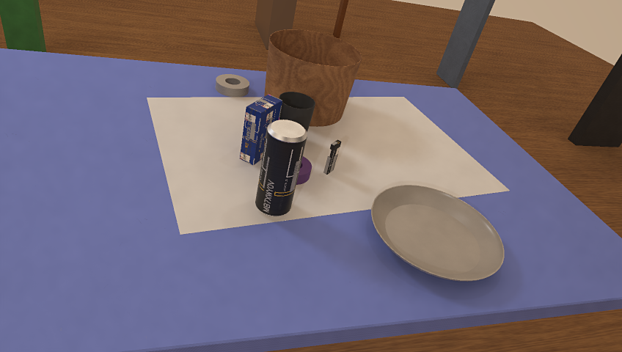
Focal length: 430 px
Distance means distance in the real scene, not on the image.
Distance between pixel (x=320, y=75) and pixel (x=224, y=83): 0.221 m
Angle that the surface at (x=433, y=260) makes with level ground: 0°
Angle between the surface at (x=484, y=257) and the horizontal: 26°
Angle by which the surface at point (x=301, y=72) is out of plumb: 3°
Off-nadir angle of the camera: 55°
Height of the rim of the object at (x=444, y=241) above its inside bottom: 0.019 m
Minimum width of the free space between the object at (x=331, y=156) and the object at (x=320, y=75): 0.137 m
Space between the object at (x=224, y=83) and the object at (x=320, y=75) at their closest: 0.035 m
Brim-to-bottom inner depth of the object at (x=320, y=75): 0.124 m
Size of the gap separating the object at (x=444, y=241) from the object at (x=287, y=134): 0.116 m
